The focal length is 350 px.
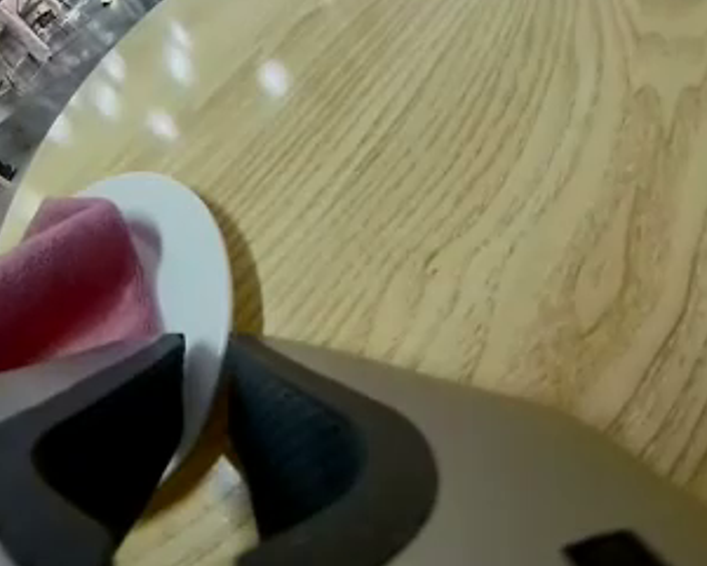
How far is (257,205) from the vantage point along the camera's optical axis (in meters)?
0.135

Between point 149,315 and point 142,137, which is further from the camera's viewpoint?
point 142,137

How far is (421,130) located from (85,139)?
0.224 metres

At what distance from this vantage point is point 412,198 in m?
0.123

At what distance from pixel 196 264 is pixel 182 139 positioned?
80 millimetres

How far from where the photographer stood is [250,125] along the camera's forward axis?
15.1cm

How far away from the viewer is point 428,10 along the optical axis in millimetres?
152

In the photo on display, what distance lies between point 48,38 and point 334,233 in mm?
3792

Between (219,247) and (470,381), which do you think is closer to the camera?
(470,381)

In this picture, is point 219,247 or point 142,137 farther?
point 142,137

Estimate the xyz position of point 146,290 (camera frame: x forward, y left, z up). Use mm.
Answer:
(130, 81, -7)

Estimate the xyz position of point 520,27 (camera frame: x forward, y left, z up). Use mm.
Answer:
(136, -83, 102)

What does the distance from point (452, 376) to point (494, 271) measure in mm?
31

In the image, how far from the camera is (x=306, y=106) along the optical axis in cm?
14.7

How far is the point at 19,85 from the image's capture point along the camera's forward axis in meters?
1.837

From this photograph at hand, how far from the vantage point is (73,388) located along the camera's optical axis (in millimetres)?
65

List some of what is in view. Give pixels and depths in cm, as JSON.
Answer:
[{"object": "cloth", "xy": [41, 280], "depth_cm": 10.1}]

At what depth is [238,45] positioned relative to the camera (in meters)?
0.179
